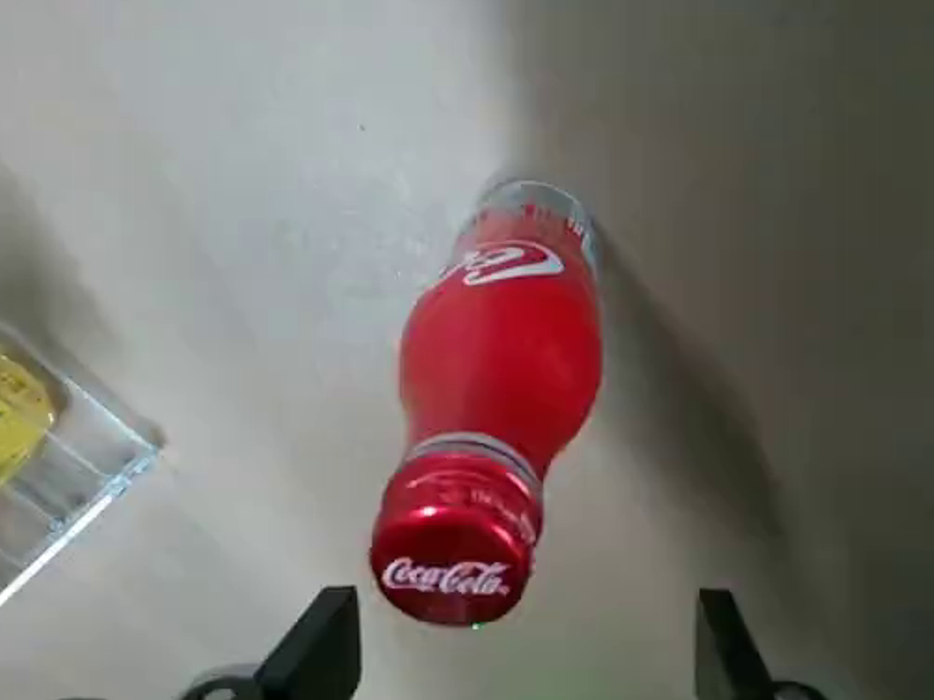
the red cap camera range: 0.116 metres
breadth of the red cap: 0.026 metres
